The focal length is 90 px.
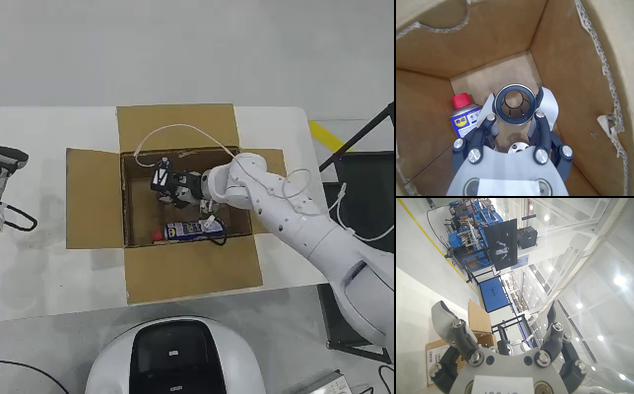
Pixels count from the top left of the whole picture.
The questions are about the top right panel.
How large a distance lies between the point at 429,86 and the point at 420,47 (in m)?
0.08

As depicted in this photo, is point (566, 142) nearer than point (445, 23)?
No

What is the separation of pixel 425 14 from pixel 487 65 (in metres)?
0.15

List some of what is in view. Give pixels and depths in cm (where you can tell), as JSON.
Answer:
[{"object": "red-capped spray can", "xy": [465, 115], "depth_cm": 16.2}, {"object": "cardboard box", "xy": [563, 65], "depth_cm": 11.7}, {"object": "metal ring", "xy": [507, 118]}]

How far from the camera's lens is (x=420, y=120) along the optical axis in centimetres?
12.3

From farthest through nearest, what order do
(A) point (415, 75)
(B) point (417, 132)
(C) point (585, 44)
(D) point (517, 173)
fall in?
(A) point (415, 75) → (B) point (417, 132) → (C) point (585, 44) → (D) point (517, 173)

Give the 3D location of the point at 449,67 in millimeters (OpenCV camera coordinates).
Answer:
(-124, -55, 170)

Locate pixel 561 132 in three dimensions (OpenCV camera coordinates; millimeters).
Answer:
(121, 92, 209)

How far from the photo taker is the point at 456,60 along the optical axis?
0.519 feet

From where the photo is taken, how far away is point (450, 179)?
130 millimetres

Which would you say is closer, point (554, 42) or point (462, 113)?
point (554, 42)

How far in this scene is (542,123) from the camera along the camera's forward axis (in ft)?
0.24

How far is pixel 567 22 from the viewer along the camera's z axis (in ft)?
0.27

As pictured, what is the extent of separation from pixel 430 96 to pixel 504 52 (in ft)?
0.55

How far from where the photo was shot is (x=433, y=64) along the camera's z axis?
0.14m

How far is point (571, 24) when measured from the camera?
0.08 m

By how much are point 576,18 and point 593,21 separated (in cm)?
1.6

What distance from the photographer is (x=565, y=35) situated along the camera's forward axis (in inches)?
3.69
